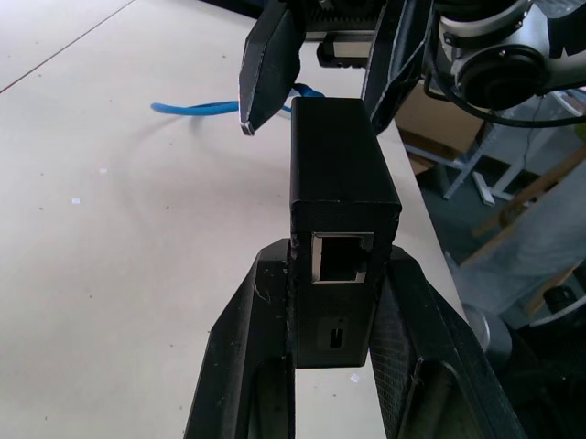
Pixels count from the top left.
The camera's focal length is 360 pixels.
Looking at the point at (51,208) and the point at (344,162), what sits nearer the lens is the point at (344,162).
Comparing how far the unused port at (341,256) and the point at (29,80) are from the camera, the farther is the point at (29,80).
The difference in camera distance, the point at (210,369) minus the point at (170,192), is -20.2 centimeters.
